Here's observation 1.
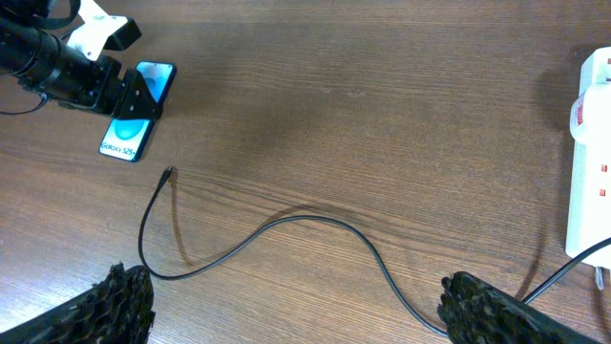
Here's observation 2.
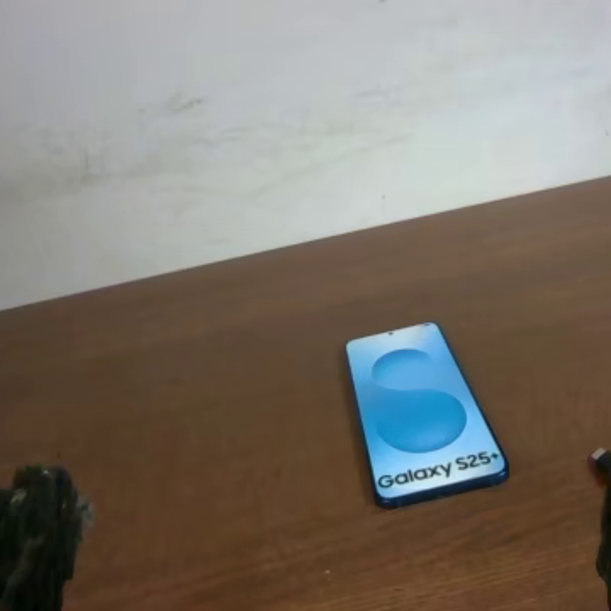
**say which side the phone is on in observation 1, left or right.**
Left

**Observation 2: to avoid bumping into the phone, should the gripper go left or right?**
Left

